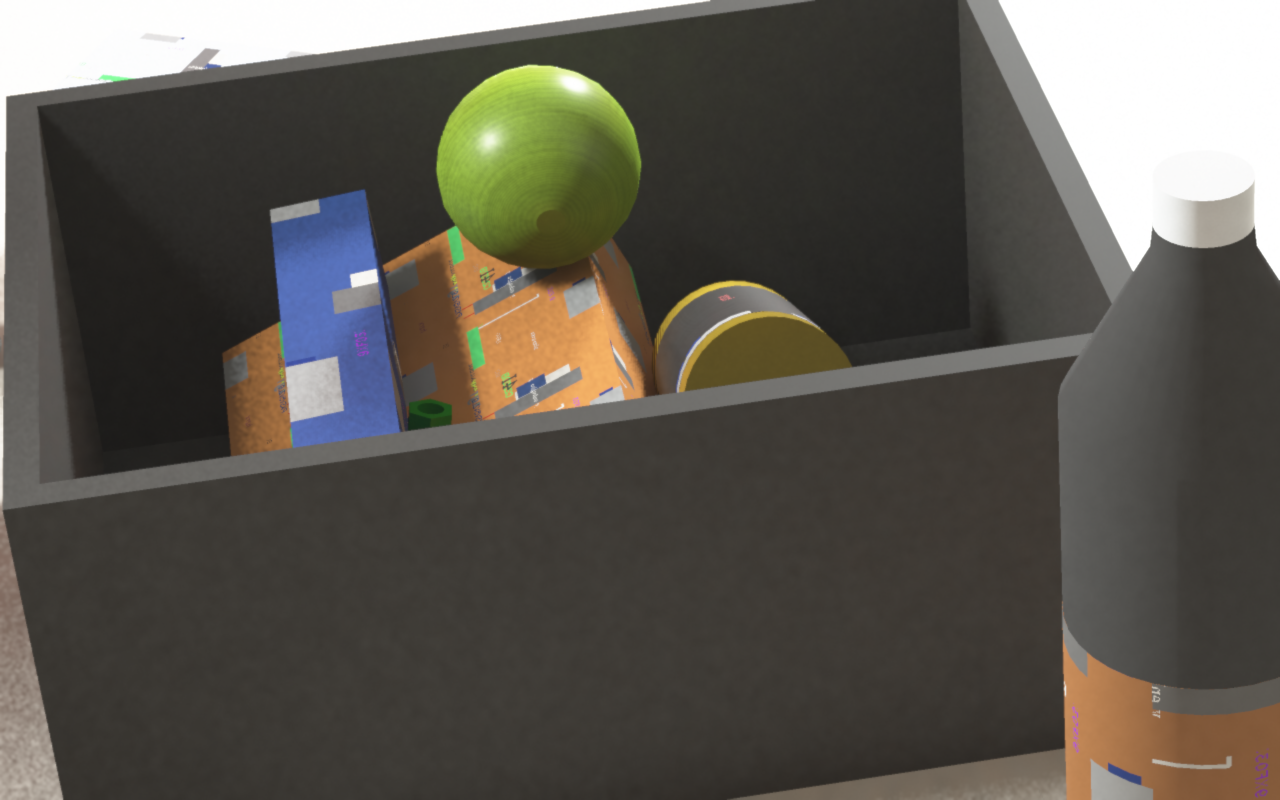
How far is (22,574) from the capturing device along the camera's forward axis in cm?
126.9

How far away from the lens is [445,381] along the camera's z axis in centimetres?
144.2

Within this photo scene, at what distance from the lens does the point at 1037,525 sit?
4.320ft

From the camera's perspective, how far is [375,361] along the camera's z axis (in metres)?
1.38

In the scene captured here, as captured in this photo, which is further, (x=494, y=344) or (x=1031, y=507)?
(x=494, y=344)

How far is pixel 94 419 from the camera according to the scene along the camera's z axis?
5.131 feet

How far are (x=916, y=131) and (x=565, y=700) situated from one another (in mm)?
346

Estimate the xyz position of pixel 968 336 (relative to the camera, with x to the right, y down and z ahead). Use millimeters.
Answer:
(141, -27, 1608)

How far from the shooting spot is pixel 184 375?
157.1 centimetres

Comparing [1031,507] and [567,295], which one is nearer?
[1031,507]

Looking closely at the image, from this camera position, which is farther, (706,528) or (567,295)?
(567,295)

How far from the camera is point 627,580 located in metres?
1.30

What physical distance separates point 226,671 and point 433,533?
0.09 m

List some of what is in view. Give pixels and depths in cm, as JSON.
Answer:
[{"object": "box", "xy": [336, 322], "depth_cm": 140.8}]

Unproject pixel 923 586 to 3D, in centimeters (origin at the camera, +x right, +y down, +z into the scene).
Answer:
(10.0, 6.6, 132.4)

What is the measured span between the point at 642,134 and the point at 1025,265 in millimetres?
178

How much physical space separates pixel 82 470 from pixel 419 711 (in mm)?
213

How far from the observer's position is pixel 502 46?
151.0 cm
